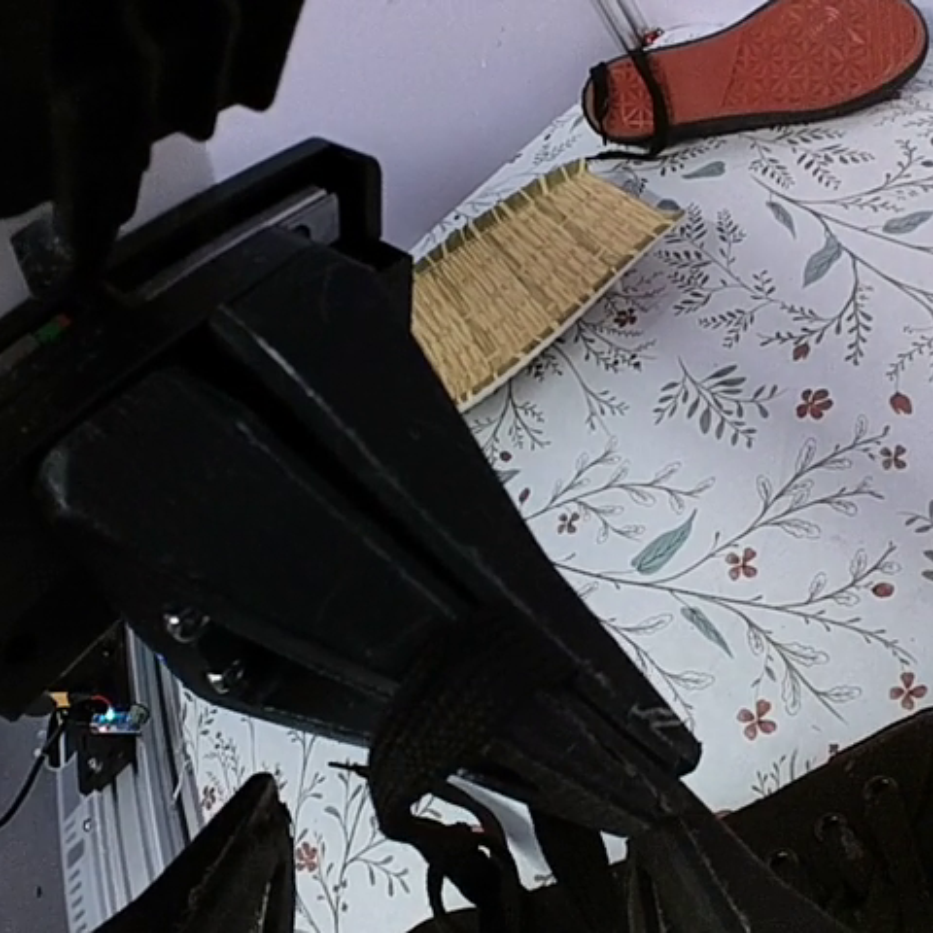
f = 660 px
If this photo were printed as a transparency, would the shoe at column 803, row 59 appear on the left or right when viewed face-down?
Left
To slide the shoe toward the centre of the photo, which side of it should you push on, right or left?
Right
